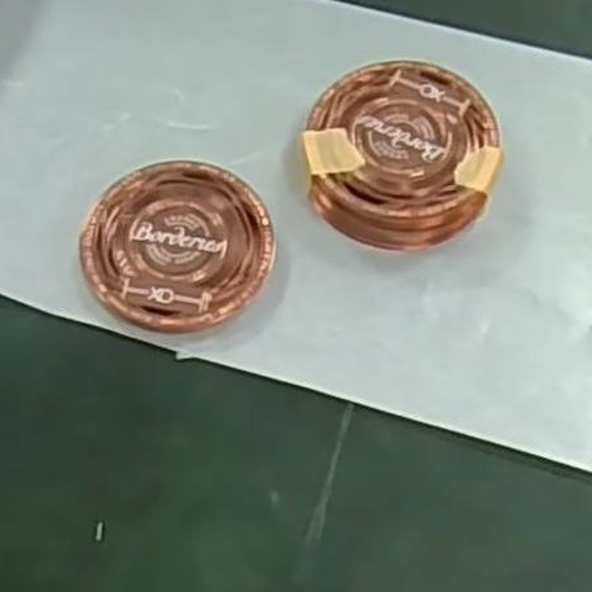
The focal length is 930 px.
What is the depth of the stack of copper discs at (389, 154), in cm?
31.1
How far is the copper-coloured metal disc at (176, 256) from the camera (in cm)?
30.6
